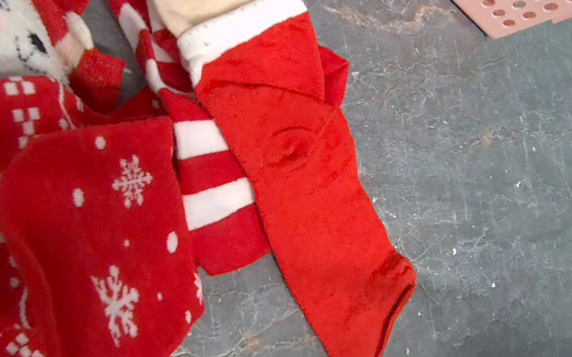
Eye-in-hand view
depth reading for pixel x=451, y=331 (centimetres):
32.9
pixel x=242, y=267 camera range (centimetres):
23.0
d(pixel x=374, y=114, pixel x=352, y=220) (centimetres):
7.5
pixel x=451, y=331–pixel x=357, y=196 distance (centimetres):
12.4
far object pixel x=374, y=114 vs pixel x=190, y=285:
pixel x=374, y=114
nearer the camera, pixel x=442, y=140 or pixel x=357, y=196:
pixel x=357, y=196
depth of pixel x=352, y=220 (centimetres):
27.7
